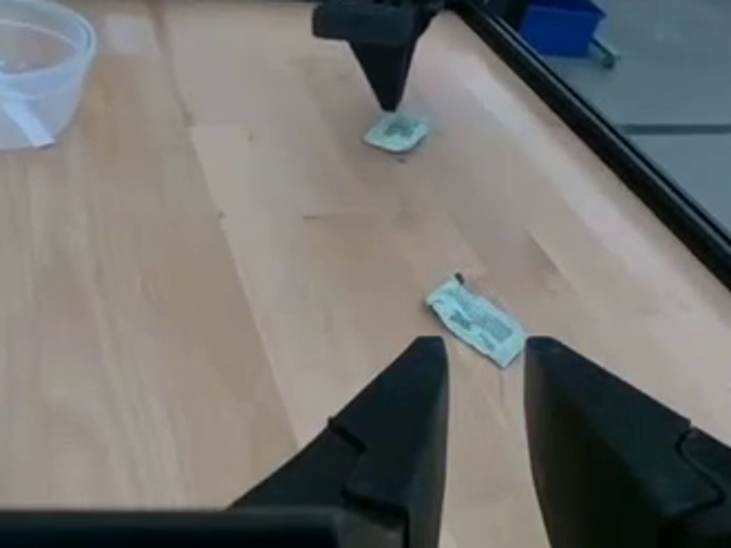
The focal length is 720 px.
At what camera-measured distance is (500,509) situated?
0.973ft

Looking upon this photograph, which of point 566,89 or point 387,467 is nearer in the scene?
point 387,467

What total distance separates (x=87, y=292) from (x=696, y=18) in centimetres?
388.3

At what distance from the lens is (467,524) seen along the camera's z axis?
0.288 metres

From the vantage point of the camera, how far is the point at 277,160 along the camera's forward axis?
445mm

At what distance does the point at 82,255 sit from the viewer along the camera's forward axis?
35.4cm

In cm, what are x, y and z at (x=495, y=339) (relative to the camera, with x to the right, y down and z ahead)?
(6.8, 3.4, 37.0)

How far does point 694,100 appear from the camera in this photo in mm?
2722

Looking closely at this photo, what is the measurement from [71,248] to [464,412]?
20.5cm

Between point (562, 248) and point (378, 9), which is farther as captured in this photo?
point (562, 248)

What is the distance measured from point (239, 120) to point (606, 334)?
267 millimetres

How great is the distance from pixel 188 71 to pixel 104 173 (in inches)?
5.25

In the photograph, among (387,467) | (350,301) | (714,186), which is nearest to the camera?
(387,467)

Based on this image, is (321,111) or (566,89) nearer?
(321,111)

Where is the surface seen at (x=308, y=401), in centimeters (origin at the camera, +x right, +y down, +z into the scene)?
(-2.5, 5.5, 31.7)

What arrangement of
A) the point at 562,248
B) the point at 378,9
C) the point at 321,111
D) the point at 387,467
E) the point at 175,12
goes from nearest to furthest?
1. the point at 387,467
2. the point at 378,9
3. the point at 562,248
4. the point at 321,111
5. the point at 175,12

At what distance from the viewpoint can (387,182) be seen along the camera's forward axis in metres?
0.452

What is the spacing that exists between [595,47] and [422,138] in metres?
2.614

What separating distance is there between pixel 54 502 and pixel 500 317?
22.6 centimetres

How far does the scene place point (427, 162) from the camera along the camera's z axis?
18.89 inches

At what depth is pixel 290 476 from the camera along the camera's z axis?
6.5 cm

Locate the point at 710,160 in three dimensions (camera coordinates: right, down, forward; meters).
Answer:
(1.192, -0.393, 2.367)

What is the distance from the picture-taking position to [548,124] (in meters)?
0.560
